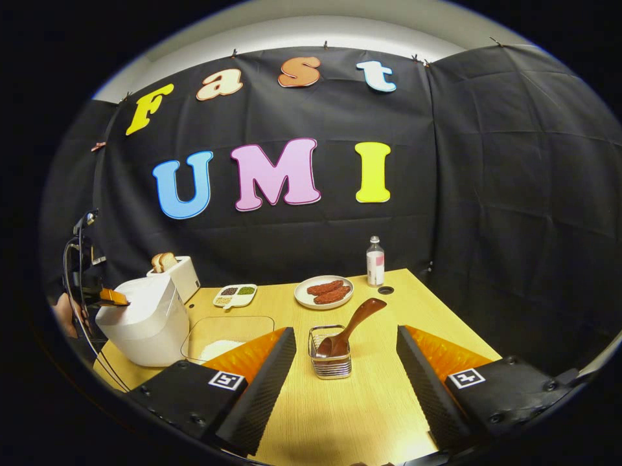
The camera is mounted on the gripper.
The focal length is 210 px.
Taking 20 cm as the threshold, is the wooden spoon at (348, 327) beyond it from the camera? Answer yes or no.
yes
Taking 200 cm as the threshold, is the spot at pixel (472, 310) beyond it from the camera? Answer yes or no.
no
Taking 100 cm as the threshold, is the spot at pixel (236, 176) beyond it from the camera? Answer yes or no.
no
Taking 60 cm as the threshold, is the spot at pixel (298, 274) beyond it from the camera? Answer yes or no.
yes
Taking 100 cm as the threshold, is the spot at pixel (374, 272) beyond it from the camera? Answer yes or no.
no
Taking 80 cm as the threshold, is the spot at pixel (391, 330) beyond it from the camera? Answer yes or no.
no
